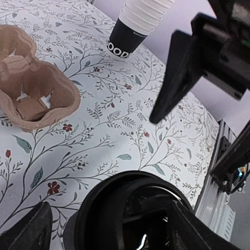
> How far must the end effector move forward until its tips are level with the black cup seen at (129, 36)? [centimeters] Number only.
34.1
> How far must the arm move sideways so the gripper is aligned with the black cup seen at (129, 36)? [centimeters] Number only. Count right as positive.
4.2
